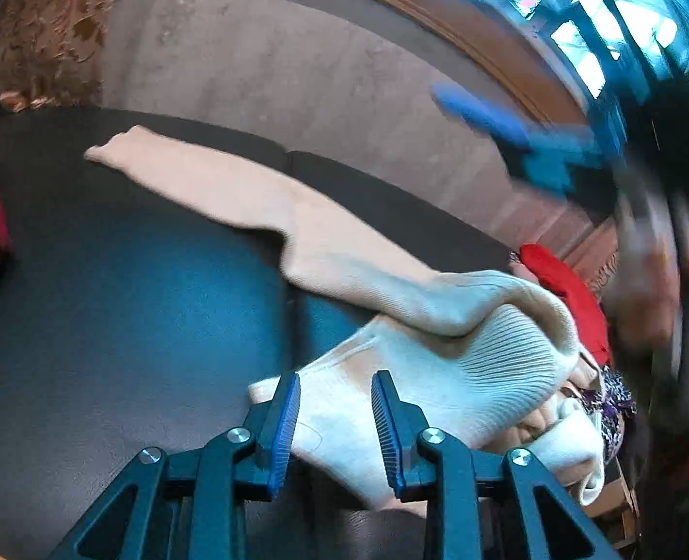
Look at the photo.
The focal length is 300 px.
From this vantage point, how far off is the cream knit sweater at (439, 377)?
8.2 in from the camera.
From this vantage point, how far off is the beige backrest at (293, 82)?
17.0 in from the camera.
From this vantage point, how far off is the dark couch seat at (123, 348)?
6.1 in from the camera.
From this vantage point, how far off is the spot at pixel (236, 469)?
2.5 in from the camera.
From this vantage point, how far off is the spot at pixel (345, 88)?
18.1 in from the camera.
